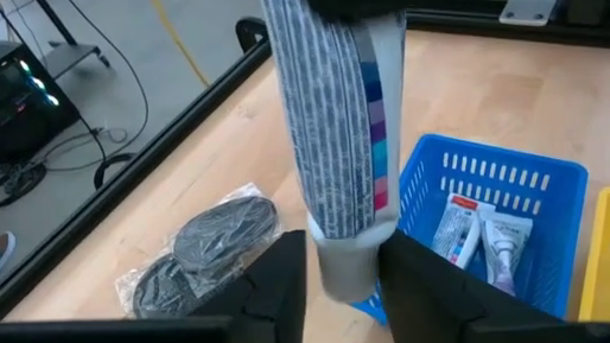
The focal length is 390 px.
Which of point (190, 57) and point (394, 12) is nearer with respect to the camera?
point (394, 12)

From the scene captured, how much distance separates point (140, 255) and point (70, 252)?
0.08 metres

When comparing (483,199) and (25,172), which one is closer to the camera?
(483,199)

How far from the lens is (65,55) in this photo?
2850 millimetres

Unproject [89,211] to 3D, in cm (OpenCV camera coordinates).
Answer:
(-22.6, 4.2, 39.9)

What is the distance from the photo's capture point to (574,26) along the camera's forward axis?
0.43 metres

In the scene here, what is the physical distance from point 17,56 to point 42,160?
59.3 cm

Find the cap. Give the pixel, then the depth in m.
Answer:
[344, 265], 0.094 m

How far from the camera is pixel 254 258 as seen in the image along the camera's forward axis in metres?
0.32

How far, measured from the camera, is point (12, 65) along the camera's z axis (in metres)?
2.10

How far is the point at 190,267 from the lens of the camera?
1.033ft

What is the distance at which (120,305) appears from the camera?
1.084 ft

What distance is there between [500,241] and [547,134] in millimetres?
149

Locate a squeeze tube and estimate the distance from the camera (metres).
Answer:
(329, 132), 0.076 metres

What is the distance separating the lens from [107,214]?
0.41 meters

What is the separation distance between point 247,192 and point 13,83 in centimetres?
241.3

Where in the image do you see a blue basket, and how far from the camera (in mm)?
[538,185], 283 mm

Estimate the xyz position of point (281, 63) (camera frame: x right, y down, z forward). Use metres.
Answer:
(-0.004, -0.021, 0.073)

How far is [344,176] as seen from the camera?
81mm

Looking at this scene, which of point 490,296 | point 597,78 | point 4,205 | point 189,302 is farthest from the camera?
point 4,205
